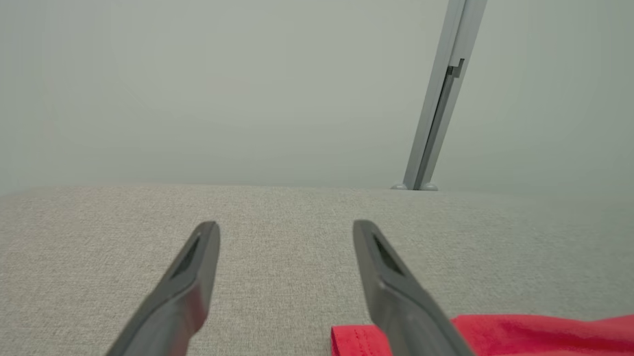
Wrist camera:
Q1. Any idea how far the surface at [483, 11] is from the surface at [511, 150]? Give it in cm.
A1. Approx. 30.0 centimeters.

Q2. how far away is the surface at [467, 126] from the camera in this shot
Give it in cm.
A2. Approx. 72.9 centimeters.

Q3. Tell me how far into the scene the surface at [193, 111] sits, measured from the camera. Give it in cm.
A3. Approx. 63.8 centimeters.

